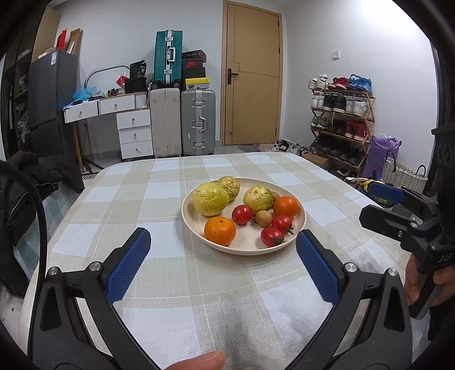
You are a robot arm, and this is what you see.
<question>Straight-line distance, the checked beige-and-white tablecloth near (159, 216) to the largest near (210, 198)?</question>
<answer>approx. 12.7 centimetres</answer>
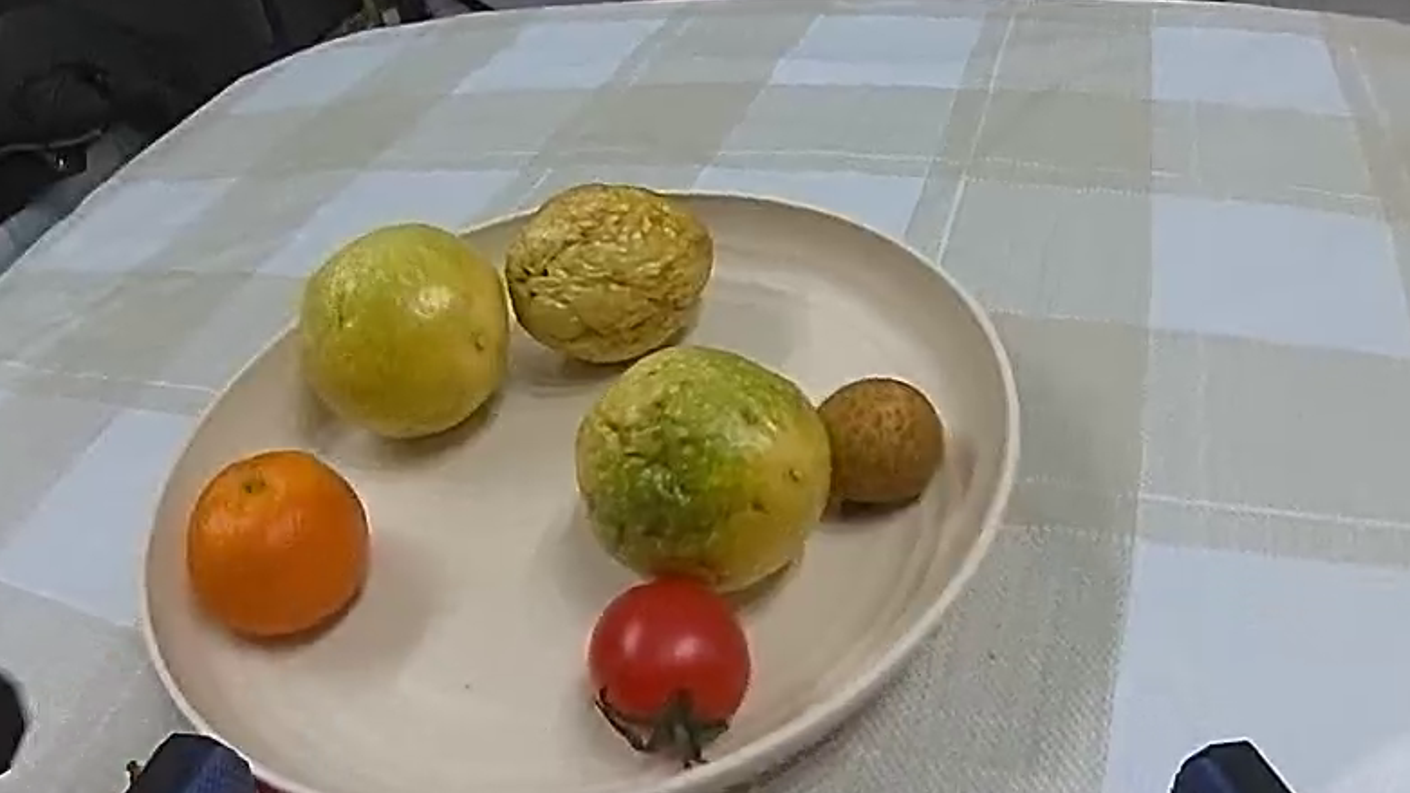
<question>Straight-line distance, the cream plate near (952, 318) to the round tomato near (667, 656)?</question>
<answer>approx. 12.2 centimetres</answer>
